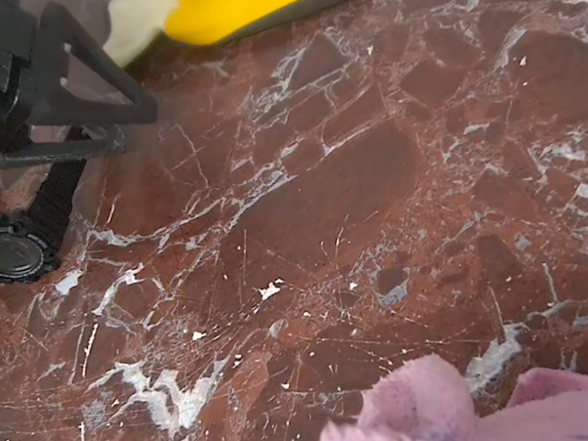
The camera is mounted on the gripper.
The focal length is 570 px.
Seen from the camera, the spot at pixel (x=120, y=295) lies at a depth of 38.5 cm.
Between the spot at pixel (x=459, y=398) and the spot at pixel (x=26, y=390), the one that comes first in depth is the spot at pixel (x=459, y=398).
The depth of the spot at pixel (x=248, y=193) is 37.5 cm.
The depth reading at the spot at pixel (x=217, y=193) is 38.7 cm.
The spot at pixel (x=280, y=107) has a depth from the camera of 39.6 cm.
